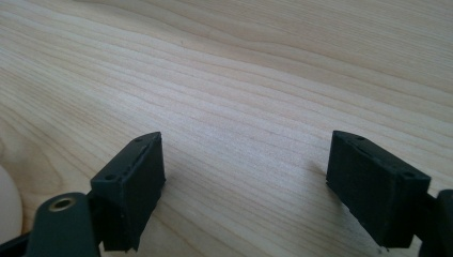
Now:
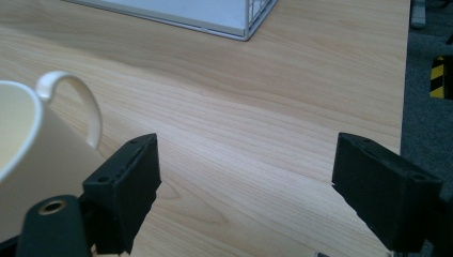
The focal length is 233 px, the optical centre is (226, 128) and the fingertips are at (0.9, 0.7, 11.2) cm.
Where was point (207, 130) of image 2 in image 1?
[192, 104]
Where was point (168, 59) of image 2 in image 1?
out of view
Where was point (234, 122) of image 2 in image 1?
[237, 93]
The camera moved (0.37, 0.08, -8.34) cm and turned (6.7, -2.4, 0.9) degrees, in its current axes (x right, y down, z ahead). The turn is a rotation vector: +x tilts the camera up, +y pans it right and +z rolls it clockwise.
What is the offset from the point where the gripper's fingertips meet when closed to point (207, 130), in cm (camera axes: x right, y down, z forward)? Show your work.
Same point in image 1: (192, 104)
Lens distortion: small
With the camera's turn undone = (192, 104) rotated by (-6.7, 2.4, -0.9) degrees = (202, 132)
Parallax in x = 202 - 207 = -5 px, too small to triangulate
Depth: about 21.0 cm
Right of the camera = (x - centre x) * depth / focal length = (207 - 226) * 21.0 / 233 = -1.7 cm
Down from the camera = (y - centre y) * depth / focal length = (130 - 128) * 21.0 / 233 = 0.2 cm
Offset = (right, down, depth) - fingertips = (-1.7, 0.2, 21.0) - (0.9, 0.7, 11.2) = (-2.6, -0.5, 9.8) cm
Between the fingers? no
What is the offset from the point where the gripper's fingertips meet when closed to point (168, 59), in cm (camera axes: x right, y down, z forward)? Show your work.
Same point in image 1: out of view, so can't triangulate
Depth: about 27.3 cm
Right of the camera = (x - centre x) * depth / focal length = (168 - 226) * 27.3 / 233 = -6.8 cm
Down from the camera = (y - centre y) * depth / focal length = (59 - 128) * 27.3 / 233 = -8.1 cm
Offset = (right, down, depth) - fingertips = (-6.8, -8.1, 27.3) - (0.9, 0.7, 11.2) = (-7.7, -8.8, 16.1) cm
Between the fingers? no
